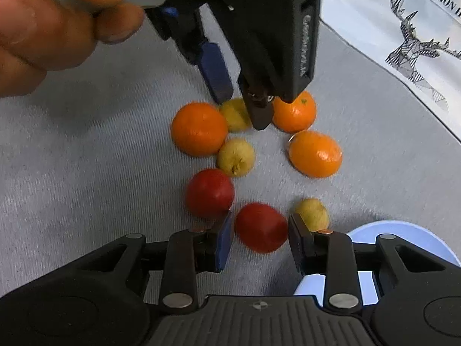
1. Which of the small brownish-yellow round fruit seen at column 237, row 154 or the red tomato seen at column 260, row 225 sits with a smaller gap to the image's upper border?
the small brownish-yellow round fruit
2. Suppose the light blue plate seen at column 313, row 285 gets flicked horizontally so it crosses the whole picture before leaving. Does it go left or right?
left
